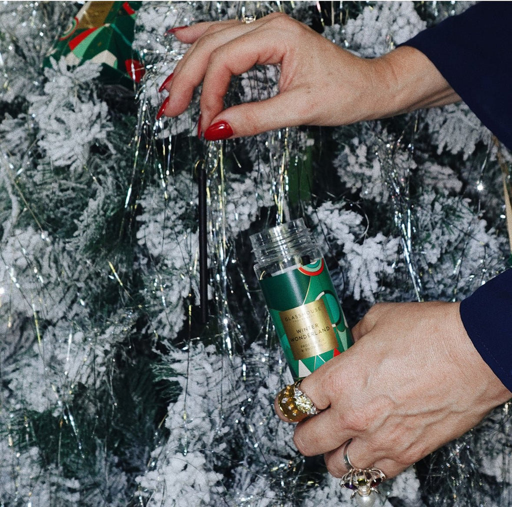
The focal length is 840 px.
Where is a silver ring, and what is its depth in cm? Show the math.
Location: (361, 479)
Edge pixels: (343, 449), (375, 499)
Span in the image = sqrt((375 - 343)^2 + (499 - 449)^2) = 59 px
Actual span: about 3.8 cm
Distance from the camera = focal length * actual span / span in the image = 840 * 3.8 / 59 = 54.1 cm
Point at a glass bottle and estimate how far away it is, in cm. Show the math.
Location: (299, 296)
Edge pixels: (278, 226), (321, 364)
Span in the image = sqrt((321 - 278)^2 + (364 - 226)^2) = 145 px
Actual span: about 9.0 cm
Distance from the camera = focal length * actual span / span in the image = 840 * 9.0 / 145 = 52.1 cm
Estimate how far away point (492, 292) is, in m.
0.498
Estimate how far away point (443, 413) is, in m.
0.516
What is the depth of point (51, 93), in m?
0.627
